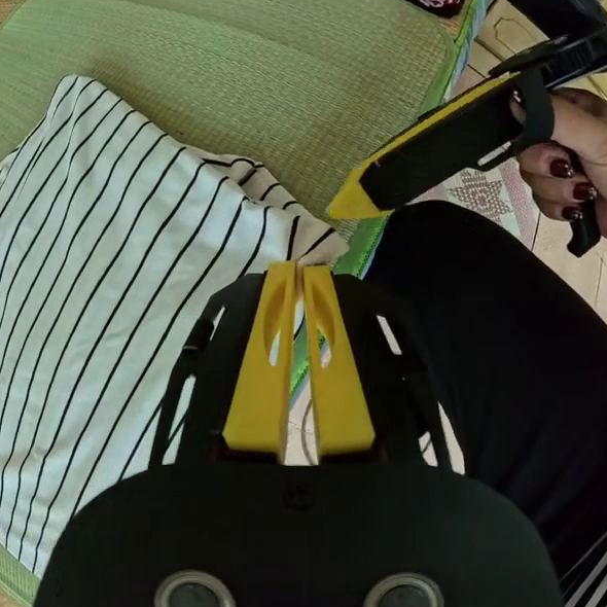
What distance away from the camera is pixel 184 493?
0.162ft

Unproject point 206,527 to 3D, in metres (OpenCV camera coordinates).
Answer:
(-0.018, 0.043, 0.045)

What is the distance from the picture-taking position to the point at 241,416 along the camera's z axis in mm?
71

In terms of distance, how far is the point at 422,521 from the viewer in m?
0.046

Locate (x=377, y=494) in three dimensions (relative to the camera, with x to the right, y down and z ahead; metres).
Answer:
(0.014, 0.038, 0.050)

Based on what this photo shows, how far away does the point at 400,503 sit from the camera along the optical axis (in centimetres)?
4.9

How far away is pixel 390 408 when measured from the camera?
7.2 centimetres

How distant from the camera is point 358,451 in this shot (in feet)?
0.217

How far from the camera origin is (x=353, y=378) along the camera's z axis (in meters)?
0.080

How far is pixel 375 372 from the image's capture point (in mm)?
81

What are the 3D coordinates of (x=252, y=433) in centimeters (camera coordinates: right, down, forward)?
(-1.2, 3.2, 6.7)

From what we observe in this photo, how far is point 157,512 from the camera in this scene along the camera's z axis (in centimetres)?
4.6
